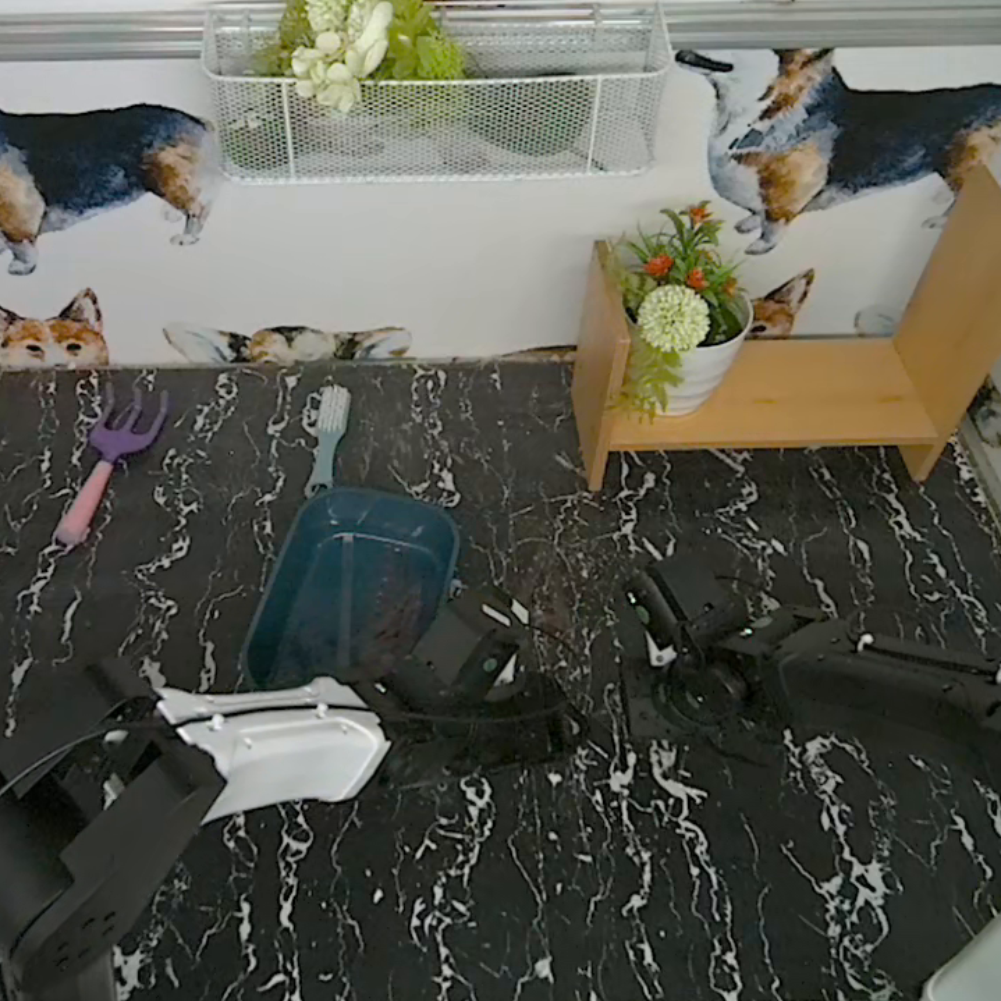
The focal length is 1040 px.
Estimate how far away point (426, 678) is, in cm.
72.0
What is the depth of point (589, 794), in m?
0.908
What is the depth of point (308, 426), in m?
1.180
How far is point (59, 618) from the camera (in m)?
1.021
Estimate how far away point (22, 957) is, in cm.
45.9
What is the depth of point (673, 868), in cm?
86.5
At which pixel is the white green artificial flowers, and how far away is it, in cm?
(345, 22), 81.3 cm
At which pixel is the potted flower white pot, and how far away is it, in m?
(687, 306), 0.954 m
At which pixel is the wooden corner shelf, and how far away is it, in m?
(908, 391), 1.121 m
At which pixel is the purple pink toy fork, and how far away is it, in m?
(119, 436), 1.177 m
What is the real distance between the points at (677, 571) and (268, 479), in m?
0.509
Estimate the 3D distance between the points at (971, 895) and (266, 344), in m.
0.902
